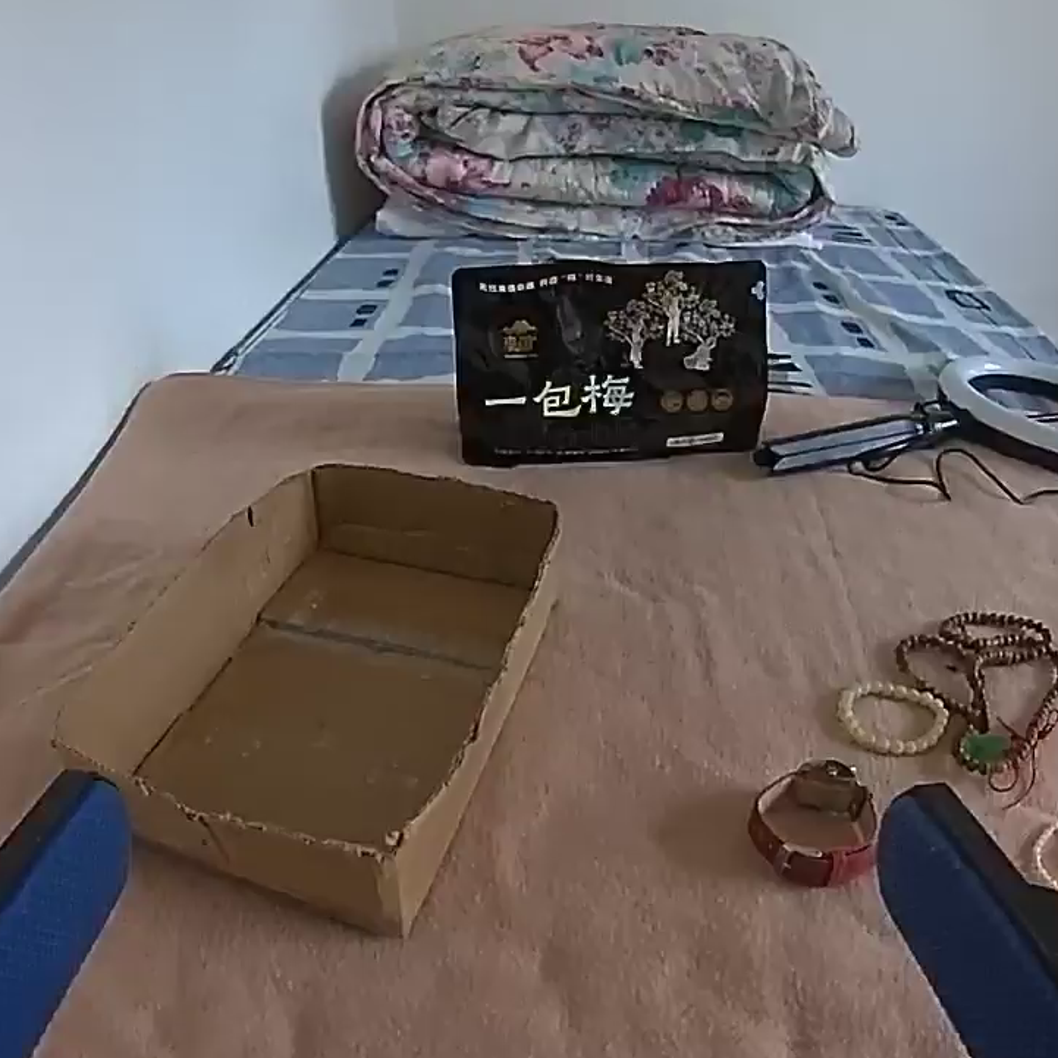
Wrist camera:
Question: Suppose two copies of the red-strap watch slid sideways at the same speed in opposite directions. Which way, left or right, is the one that exits the photo first going? Format: JSON
Answer: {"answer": "right"}

Question: Would turning the camera left reduce the error in centring the red-strap watch? Format: JSON
Answer: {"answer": "no"}

Question: If the ratio of the length of the black snack bag seen at <577, 358> to the length of the red-strap watch were reported as less than 1, would that be an error? Format: JSON
Answer: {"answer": "yes"}

